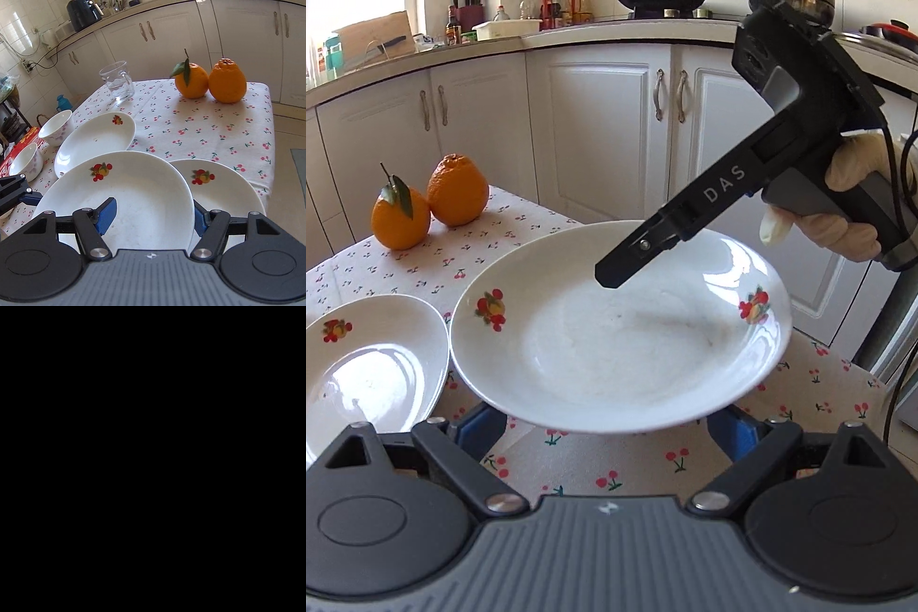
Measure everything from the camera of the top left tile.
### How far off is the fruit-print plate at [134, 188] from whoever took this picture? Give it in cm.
approximately 16.8 cm

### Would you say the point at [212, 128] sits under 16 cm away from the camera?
no

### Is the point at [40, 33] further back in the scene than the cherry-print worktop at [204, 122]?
yes

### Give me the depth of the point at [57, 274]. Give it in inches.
approximately 1.6 in

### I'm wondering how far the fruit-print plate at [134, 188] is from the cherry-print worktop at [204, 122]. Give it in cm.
approximately 20.3 cm

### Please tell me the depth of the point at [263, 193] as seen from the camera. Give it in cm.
approximately 18.9 cm

